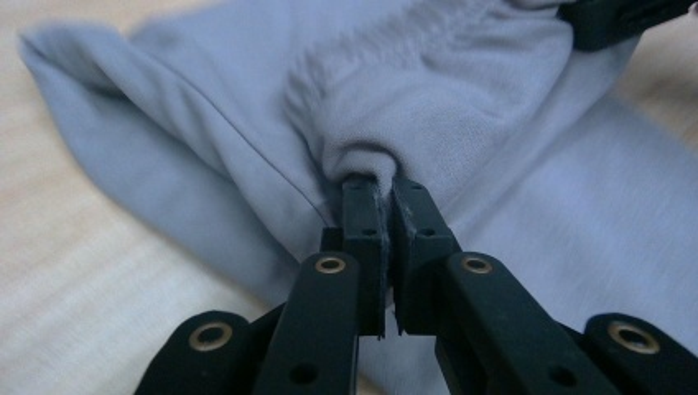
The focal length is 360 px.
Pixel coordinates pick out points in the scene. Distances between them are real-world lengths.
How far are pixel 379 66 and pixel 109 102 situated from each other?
0.362ft

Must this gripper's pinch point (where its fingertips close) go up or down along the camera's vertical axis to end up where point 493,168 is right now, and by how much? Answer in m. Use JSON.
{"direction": "up", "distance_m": 0.019}

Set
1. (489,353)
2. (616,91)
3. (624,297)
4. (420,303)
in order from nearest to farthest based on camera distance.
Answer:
(489,353), (420,303), (624,297), (616,91)

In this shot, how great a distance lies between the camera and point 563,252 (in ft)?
0.444

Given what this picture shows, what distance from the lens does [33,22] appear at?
0.564ft

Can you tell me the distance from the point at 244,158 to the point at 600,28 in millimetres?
147

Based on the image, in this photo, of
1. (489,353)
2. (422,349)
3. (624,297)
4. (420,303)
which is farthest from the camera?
(624,297)

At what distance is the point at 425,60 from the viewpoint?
0.527 feet

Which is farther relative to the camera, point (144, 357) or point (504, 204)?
point (504, 204)

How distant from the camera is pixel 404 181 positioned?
0.101 meters

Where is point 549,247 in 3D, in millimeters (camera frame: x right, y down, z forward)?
(77, 19, 136)

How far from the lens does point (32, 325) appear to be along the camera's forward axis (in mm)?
112

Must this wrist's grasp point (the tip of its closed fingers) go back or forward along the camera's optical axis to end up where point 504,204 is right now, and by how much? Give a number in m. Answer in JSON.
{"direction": "forward", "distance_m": 0.032}

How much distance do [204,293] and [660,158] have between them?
20.8 centimetres

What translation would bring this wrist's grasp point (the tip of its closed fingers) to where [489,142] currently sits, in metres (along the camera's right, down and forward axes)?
(0.036, -0.025, 0.001)

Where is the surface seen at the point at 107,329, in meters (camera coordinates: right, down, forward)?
(-0.078, 0.043, 0.114)

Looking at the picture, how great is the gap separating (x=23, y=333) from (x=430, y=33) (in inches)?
7.57

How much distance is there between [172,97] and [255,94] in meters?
0.034

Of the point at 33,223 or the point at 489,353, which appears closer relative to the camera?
the point at 489,353

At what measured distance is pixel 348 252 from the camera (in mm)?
77

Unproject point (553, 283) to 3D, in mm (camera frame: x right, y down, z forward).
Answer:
(74, 31, 128)

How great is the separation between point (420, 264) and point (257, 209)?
0.056 metres

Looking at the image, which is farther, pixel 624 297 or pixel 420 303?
pixel 624 297

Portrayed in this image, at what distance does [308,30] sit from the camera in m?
0.180

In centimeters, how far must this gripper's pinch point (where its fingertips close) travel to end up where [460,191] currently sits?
2.8

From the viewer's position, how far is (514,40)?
0.507ft

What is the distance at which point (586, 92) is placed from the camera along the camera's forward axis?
0.158 meters
